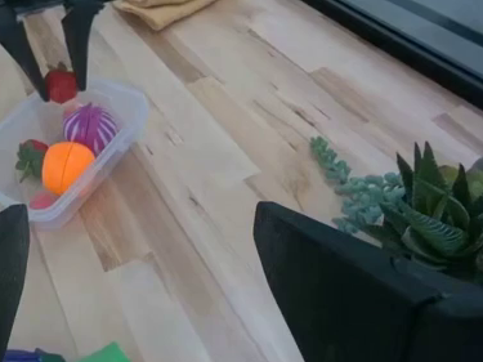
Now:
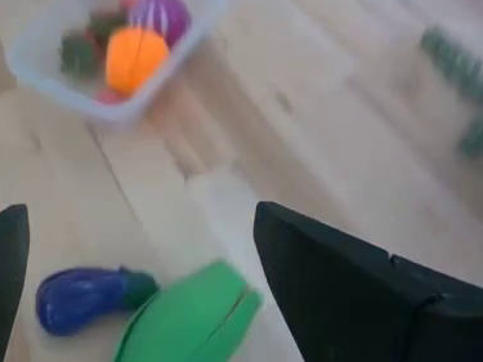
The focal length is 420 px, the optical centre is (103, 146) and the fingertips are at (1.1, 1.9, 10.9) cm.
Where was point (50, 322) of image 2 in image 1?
out of view
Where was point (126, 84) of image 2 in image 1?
[58, 188]
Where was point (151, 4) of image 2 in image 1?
[84, 119]
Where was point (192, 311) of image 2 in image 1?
out of view
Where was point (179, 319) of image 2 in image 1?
out of view
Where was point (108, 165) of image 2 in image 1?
[42, 258]
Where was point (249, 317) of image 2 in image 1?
out of view
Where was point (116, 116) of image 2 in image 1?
[46, 217]
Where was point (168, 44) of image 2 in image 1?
[96, 153]
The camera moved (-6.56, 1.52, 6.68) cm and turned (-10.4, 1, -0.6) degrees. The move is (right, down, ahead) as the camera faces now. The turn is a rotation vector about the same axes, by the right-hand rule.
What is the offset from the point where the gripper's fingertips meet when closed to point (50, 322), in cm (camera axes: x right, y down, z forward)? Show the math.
In image 1: out of view, so can't triangulate
Depth ≈ 24.0 cm
Right of the camera = (x - centre x) × depth / focal length = (50 - 103) × 24.0 / 420 = -3.0 cm
Down from the camera = (y - centre y) × depth / focal length = (322 - 146) × 24.0 / 420 = 10.1 cm
From the fingertips = (right, down, depth) - fingertips = (-3.0, 10.1, 24.0) - (1.1, 1.9, 10.9) = (-4.1, 8.2, 13.1) cm
Would closing now pinch that exact spot? no
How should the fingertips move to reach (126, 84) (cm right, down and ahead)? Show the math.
In image 1: (58, 188)
Lens distortion: small
Without the rotation = (58, 188) rotated by (10.4, -1, 0.6) degrees = (51, 111)
Disparity in x = 51 - 126 = -75 px
Pixels from centre = 51 - 103 = -52 px
Depth = (focal length × move right - pixels from centre × move ahead) / disparity = (420 × (-6.56) - (-52) × 6.68) / (-75) = (-2755.2 - (-347.36)) / (-75) = -2407.84 / (-75) = 32.1 cm
Right of the camera = (x - centre x) × depth / focal length = (126 - 103) × 32.1 / 420 = 1.8 cm
Down from the camera = (y - centre y) × depth / focal length = (84 - 146) × 32.1 / 420 = -4.7 cm
From the fingertips = (right, down, depth) - fingertips = (1.8, -4.7, 32.1) - (1.1, 1.9, 10.9) = (0.7, -6.6, 21.2) cm
Would closing now pinch that exact spot? no
